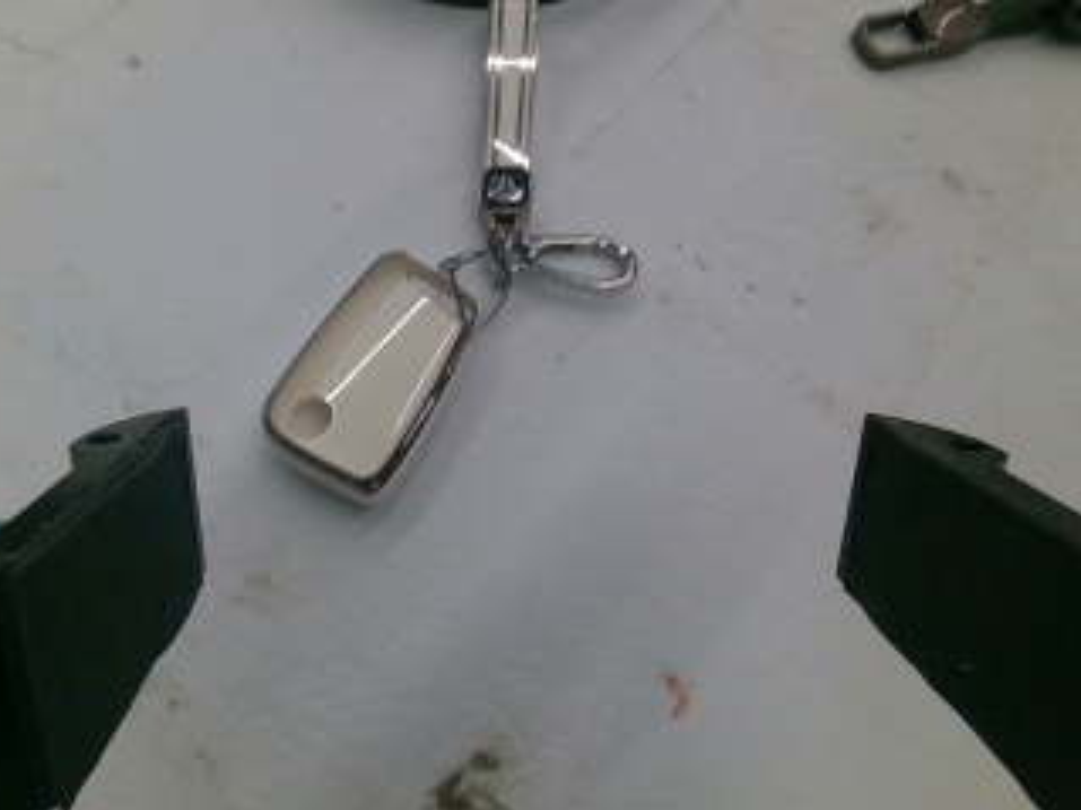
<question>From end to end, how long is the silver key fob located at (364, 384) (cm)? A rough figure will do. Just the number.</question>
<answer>7</answer>
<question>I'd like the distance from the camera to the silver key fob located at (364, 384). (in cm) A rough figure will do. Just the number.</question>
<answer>20</answer>
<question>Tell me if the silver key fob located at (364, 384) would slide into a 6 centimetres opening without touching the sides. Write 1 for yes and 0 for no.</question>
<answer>1</answer>
